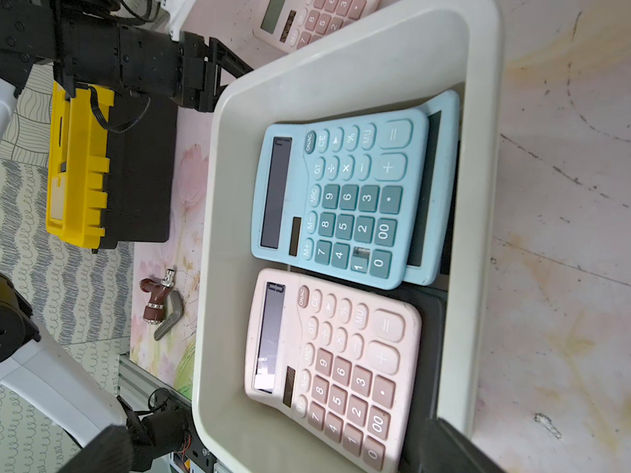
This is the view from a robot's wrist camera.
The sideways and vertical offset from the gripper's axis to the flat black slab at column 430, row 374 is 10 cm to the right and 7 cm down.
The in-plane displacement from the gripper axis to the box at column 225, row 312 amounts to 5 cm to the left and 9 cm down.
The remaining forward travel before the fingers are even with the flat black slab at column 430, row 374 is 9 cm.
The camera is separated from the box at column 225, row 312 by 30 cm.
